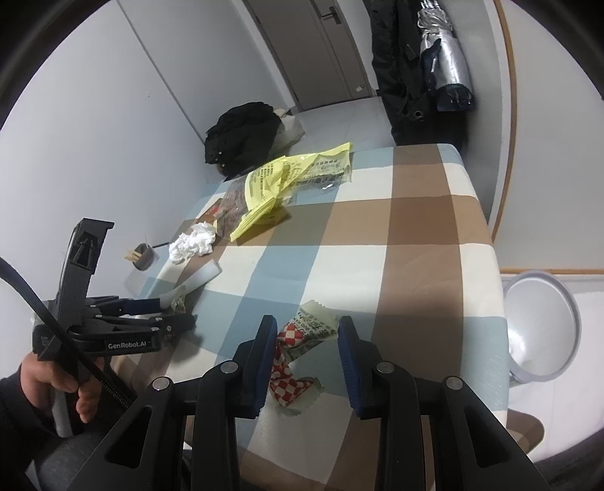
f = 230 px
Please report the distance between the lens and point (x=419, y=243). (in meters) About 0.175 meters.
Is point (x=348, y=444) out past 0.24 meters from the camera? No.
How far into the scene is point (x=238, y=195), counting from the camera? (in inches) About 11.0 inches.
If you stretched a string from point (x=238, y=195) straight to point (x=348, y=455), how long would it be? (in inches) About 11.4 inches.
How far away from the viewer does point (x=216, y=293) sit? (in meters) About 0.232 meters.
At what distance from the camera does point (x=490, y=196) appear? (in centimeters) About 28.7 centimeters.
